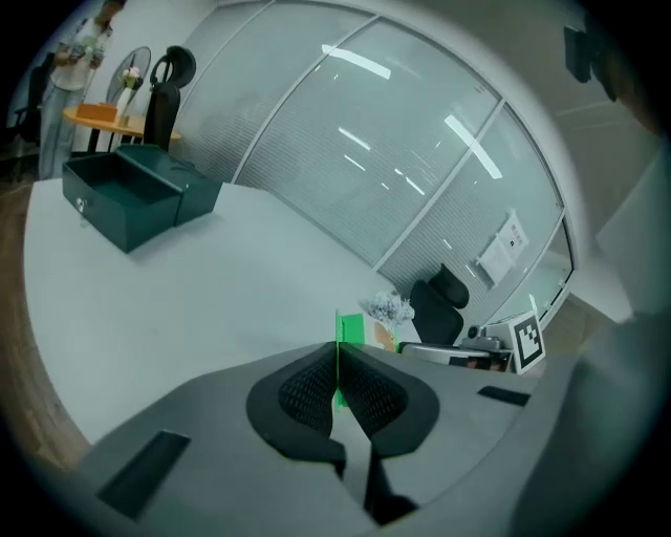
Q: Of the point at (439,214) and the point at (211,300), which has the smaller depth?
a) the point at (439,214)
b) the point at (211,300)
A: b
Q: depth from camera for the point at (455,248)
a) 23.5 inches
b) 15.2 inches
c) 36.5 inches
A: c
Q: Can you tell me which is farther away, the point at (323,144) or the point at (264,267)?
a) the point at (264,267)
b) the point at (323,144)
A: b
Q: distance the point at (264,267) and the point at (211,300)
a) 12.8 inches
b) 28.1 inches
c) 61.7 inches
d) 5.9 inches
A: d
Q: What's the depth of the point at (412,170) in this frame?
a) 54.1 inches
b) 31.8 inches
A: b
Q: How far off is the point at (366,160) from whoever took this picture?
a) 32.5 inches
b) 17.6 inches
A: a
